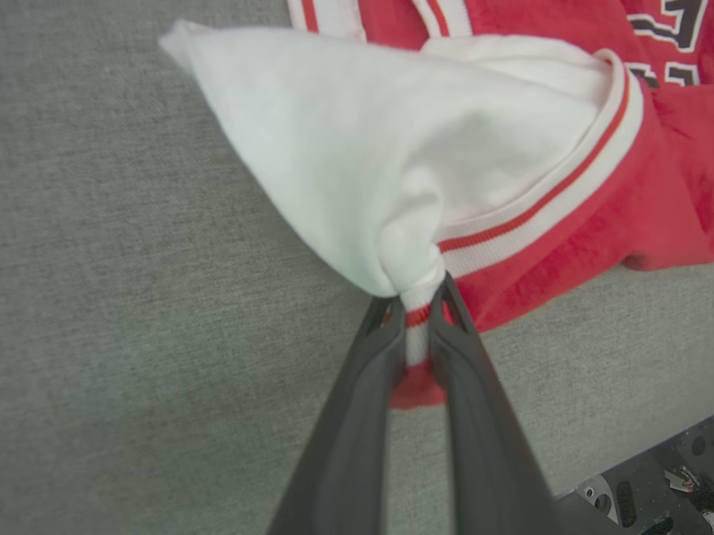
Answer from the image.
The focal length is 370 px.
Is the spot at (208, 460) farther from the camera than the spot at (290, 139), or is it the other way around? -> the spot at (208, 460)
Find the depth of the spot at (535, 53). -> 112 mm
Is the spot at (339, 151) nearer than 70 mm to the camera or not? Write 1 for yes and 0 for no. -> 0
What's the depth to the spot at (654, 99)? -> 127 mm
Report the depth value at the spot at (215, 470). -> 126 mm
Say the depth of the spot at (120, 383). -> 119 mm
